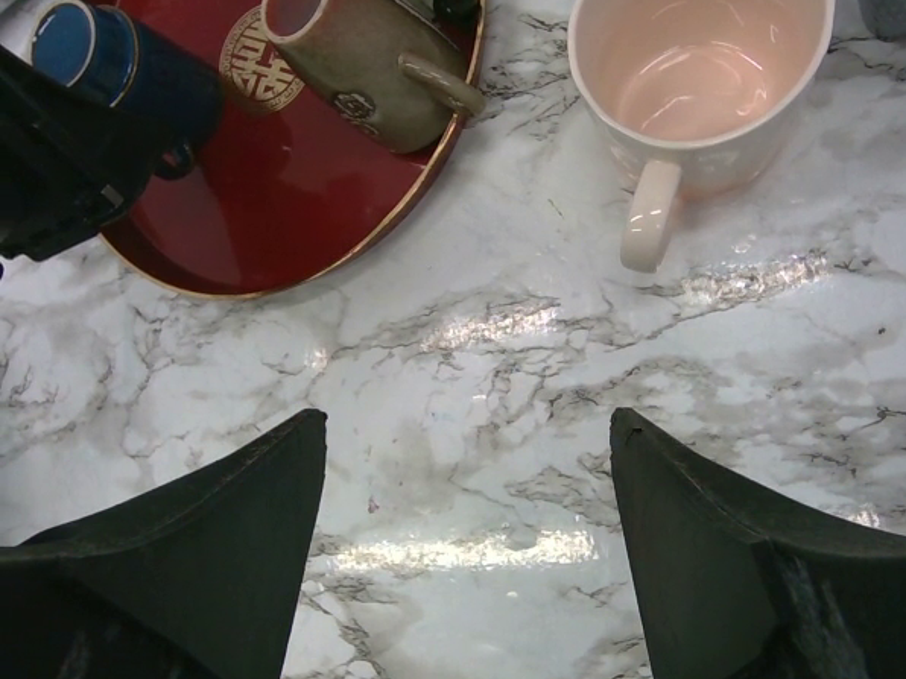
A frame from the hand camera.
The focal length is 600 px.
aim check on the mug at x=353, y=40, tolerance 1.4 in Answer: No.
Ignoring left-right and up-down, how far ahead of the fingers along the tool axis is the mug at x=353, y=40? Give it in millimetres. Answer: I'd say 180 mm.
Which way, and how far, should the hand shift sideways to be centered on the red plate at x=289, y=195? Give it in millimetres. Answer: 112 mm to the left, approximately.
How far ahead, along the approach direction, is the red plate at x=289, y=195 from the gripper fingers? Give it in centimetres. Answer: That'd be 21.6 cm.
